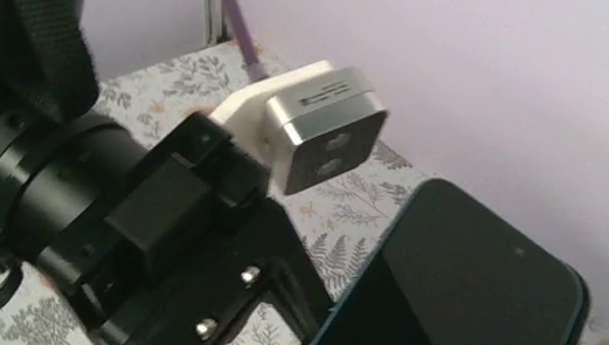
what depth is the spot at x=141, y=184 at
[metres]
0.161 m.
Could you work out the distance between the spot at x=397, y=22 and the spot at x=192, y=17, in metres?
0.340 m.
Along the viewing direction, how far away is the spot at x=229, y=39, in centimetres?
86.4 cm.
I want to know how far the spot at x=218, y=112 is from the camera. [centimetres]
20.6 cm.
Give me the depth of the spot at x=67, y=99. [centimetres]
18.6 cm.
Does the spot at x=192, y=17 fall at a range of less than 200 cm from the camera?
Yes.
